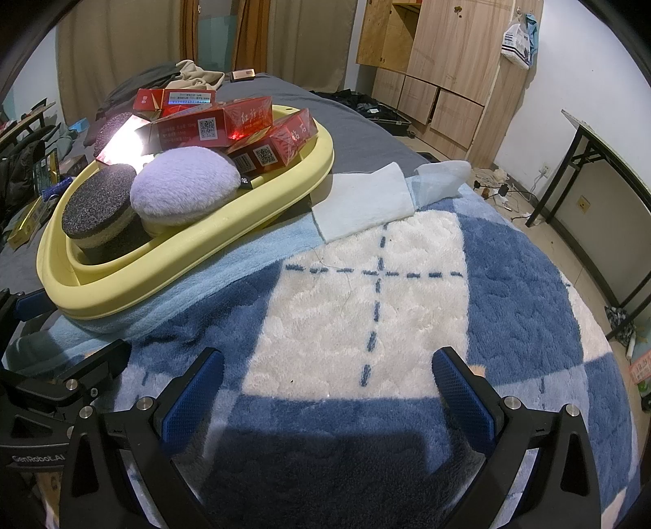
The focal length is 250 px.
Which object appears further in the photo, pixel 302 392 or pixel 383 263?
pixel 383 263

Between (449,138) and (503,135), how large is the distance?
1.437 ft

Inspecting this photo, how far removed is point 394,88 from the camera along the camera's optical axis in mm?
1233

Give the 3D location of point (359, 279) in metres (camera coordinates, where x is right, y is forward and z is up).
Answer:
(0.017, 0.125, -0.002)

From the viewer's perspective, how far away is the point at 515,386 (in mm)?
90

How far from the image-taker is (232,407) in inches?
3.51

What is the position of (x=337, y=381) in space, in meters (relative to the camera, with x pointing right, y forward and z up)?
(0.005, 0.100, -0.044)

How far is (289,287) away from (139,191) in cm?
8.9

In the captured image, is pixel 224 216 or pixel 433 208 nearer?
pixel 224 216

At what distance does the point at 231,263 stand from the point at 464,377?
12.1 centimetres

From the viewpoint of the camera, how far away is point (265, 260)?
131 mm

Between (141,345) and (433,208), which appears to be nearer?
(141,345)

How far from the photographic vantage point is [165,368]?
0.10 m

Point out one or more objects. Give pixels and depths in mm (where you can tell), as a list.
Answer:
- white cloth (362, 204): 163 mm
- lilac plush puff (183, 187): 96 mm
- folding table (616, 162)
- pale yellow oval basin (122, 285): 87 mm

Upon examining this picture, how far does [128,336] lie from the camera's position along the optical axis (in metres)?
0.10

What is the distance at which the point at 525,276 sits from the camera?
12.9 centimetres

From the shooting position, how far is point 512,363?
97 millimetres

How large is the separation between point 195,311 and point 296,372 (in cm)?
5.8
